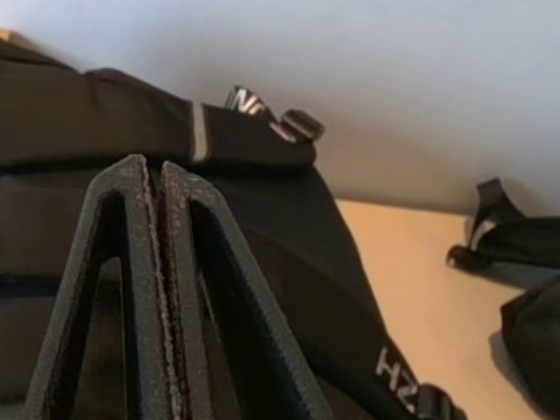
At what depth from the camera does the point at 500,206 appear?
34.08 inches

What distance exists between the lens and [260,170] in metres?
0.642

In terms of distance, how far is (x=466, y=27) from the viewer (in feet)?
2.535

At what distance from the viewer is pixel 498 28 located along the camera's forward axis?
0.773 metres

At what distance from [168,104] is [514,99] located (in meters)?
0.347

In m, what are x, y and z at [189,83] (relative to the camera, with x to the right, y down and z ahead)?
(-0.085, -0.118, 0.809)

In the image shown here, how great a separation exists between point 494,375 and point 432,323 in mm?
67

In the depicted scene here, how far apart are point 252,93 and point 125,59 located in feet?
0.414

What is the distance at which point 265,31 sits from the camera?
2.523ft

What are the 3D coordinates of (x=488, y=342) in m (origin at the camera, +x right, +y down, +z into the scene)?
(0.179, 0.118, 0.830)

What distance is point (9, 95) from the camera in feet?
1.837

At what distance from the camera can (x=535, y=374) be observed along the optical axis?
0.780 metres

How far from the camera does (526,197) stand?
0.921 metres

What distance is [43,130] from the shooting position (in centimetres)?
54.1

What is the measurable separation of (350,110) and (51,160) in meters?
0.377

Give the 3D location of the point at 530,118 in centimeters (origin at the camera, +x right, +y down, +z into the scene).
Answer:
(21.7, -8.2, 84.8)

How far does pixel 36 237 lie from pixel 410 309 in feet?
1.508

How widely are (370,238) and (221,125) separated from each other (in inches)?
11.59
